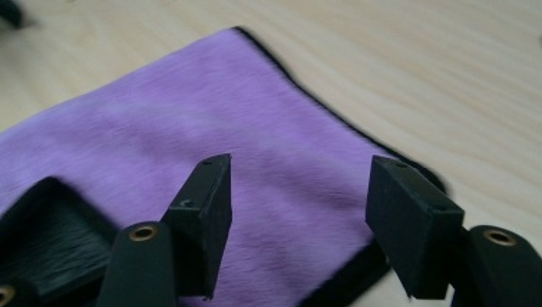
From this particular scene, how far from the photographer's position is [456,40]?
0.808 feet

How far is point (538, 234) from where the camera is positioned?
159 millimetres

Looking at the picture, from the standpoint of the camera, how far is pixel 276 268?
14.7cm

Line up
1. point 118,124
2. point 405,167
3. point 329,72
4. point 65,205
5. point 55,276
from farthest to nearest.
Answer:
point 329,72 > point 118,124 > point 65,205 > point 55,276 > point 405,167

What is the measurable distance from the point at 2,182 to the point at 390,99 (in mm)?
242

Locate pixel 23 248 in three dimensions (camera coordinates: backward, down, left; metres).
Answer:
(-0.147, 0.046, 0.119)

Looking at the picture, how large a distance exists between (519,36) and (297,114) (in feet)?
0.66

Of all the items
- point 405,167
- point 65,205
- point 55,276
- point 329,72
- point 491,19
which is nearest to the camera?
point 405,167

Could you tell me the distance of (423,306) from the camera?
141mm

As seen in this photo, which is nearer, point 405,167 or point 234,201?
point 405,167

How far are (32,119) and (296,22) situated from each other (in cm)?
20.6

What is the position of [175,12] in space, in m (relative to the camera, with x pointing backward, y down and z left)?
(-0.278, -0.127, 0.086)

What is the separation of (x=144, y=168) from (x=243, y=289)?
87mm

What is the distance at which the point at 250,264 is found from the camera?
0.484 ft

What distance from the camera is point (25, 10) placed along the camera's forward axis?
0.29 metres

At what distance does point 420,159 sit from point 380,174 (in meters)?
0.10

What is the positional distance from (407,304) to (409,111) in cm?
12.1

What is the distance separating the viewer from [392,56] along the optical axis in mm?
238

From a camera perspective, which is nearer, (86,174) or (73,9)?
(86,174)

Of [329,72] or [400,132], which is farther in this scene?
[329,72]

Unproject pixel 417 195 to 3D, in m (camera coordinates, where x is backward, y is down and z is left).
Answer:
(-0.077, 0.010, -0.036)

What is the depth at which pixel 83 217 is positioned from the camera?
156mm

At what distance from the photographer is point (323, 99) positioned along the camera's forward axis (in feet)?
0.70
